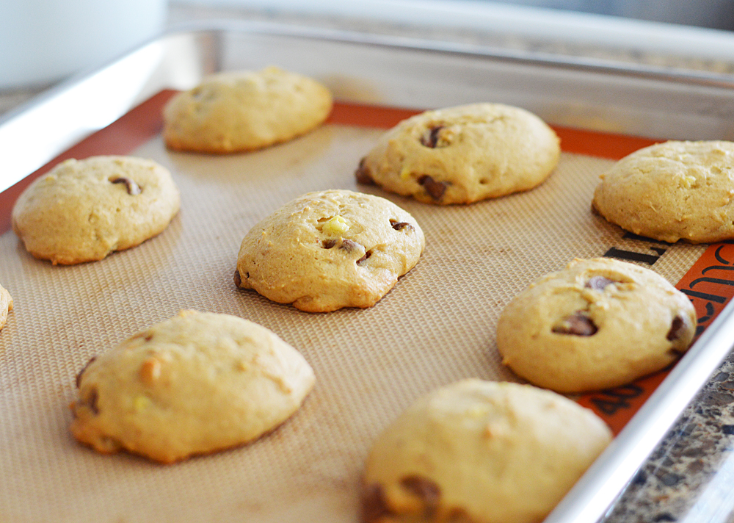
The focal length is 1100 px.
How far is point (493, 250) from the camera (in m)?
0.36
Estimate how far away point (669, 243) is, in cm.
35.5
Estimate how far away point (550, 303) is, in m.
0.30
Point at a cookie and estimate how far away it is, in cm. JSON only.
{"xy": [189, 388], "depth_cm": 28.2}
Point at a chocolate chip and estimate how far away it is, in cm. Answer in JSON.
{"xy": [575, 325], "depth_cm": 29.7}
